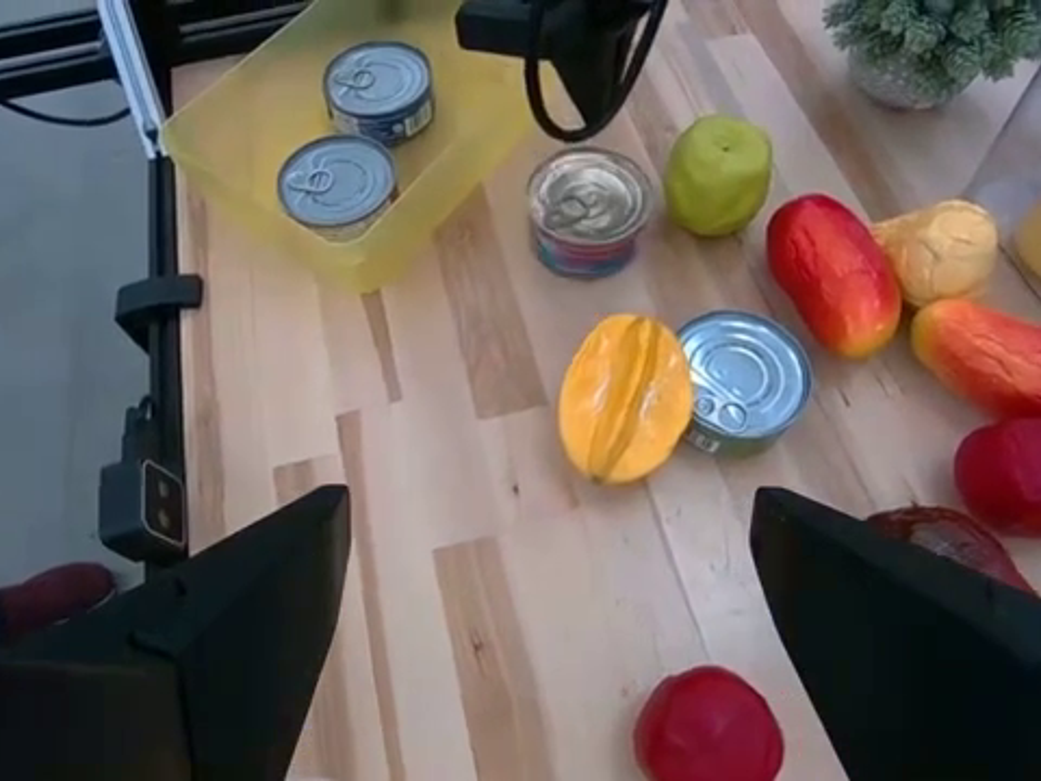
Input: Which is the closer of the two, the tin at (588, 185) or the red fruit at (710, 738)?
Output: the red fruit
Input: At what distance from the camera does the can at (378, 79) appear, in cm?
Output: ~54.2 cm
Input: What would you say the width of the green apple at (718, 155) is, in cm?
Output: ~6.7 cm
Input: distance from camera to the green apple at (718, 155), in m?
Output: ~0.453 m
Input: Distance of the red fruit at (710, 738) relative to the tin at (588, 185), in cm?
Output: ~33.0 cm
